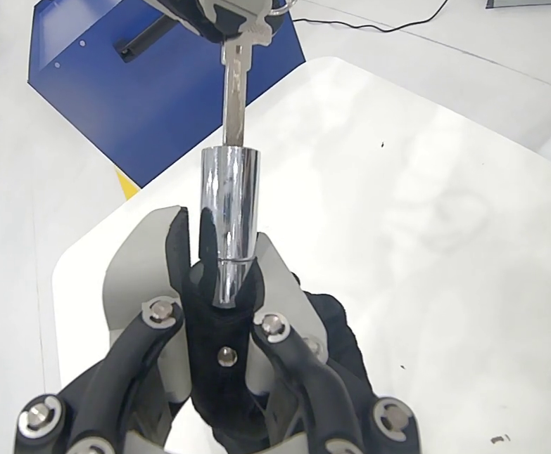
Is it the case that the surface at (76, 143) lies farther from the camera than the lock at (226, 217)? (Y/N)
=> Y
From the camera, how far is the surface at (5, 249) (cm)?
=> 175.9 cm
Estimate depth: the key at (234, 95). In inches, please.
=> 4.4 in
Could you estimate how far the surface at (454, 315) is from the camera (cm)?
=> 30.5 cm
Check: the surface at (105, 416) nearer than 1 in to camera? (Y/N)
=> N
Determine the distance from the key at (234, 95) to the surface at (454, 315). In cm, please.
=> 28.0 cm
